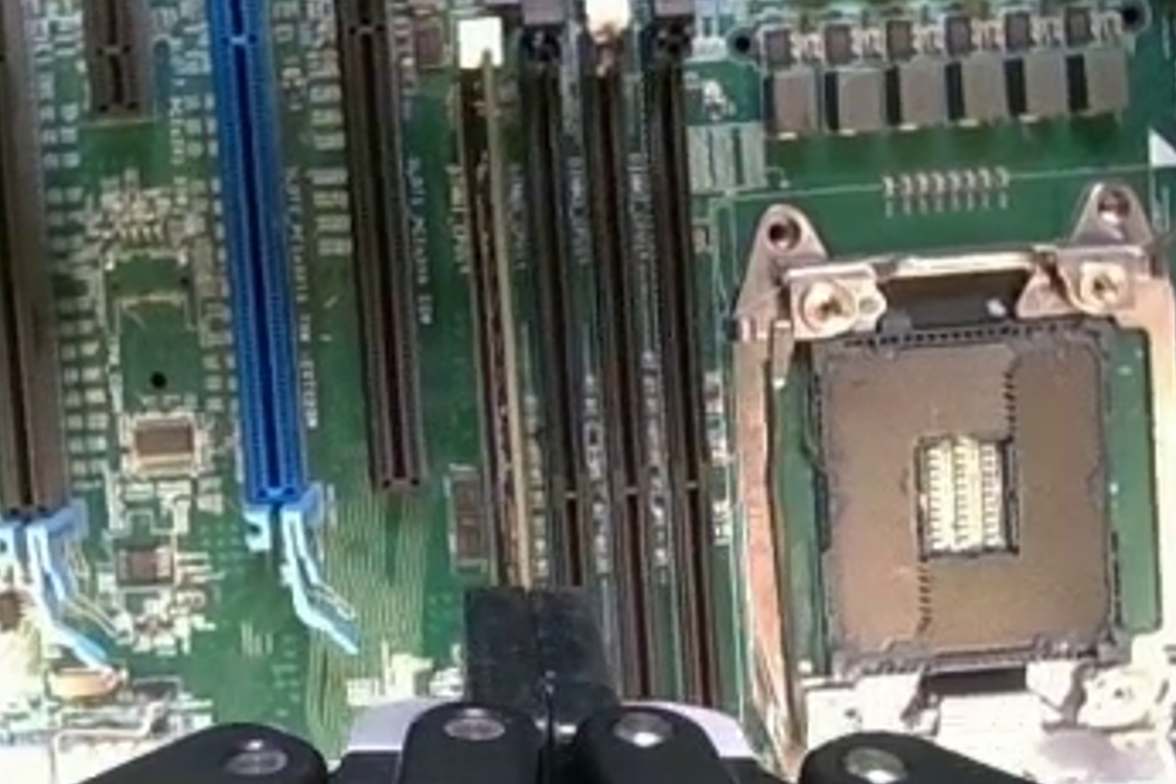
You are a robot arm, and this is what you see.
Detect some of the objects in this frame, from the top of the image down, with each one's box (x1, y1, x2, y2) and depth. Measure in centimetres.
black ram slot: [522, 27, 597, 586], 22.0 cm
black expansion slot: [579, 34, 668, 699], 22.0 cm
black ram slot: [457, 65, 532, 583], 22.4 cm

